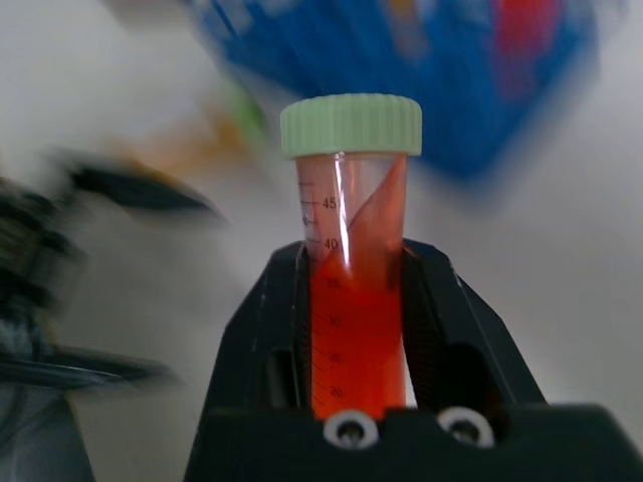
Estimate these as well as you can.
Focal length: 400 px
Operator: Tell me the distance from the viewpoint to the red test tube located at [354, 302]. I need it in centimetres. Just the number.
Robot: 9.2
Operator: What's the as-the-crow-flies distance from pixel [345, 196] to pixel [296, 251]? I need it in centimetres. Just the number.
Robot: 1.7
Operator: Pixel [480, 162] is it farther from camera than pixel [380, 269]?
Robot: yes
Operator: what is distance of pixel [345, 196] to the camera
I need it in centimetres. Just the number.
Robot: 8.7
